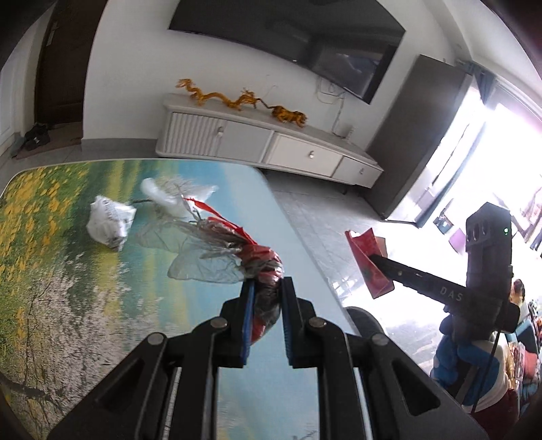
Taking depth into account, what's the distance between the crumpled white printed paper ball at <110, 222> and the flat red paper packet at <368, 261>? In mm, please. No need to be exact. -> As the crow flies, the crumpled white printed paper ball at <110, 222> to the flat red paper packet at <368, 261> is 267 millimetres.
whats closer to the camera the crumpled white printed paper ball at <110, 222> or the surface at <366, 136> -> When the crumpled white printed paper ball at <110, 222> and the surface at <366, 136> are compared by distance to the camera, the closer is the crumpled white printed paper ball at <110, 222>.
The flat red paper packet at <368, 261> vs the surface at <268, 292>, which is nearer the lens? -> For the flat red paper packet at <368, 261> versus the surface at <268, 292>, closer to the camera is the surface at <268, 292>.
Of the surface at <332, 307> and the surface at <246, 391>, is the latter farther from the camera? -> no
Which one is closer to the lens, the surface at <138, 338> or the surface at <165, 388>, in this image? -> Of the surface at <138, 338> and the surface at <165, 388>, the shallower in depth is the surface at <165, 388>.
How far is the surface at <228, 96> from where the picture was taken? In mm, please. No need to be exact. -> The photo places the surface at <228, 96> at a depth of 1097 millimetres.
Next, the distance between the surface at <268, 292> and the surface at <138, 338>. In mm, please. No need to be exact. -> Straight-line distance, the surface at <268, 292> to the surface at <138, 338>: 149 millimetres.
